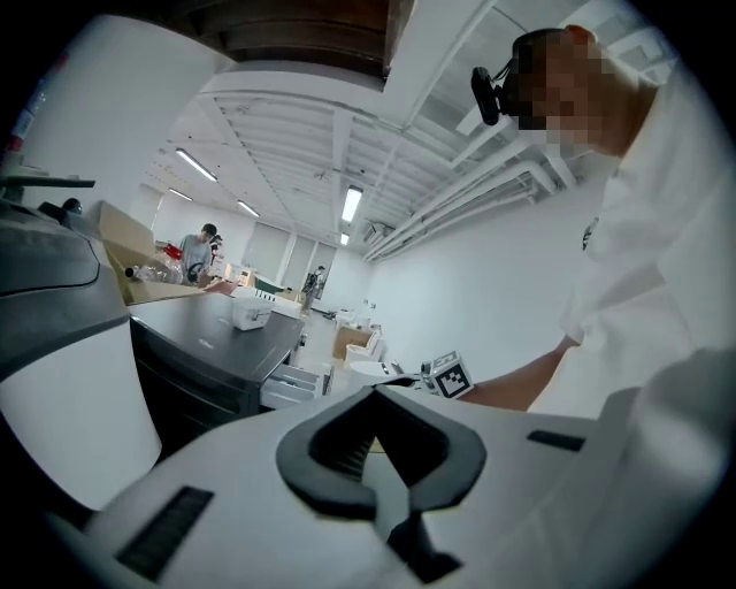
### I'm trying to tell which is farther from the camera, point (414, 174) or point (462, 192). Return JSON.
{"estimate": "point (414, 174)"}

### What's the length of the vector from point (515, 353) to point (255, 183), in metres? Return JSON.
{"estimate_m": 5.0}

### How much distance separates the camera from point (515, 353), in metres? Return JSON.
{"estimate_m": 0.9}

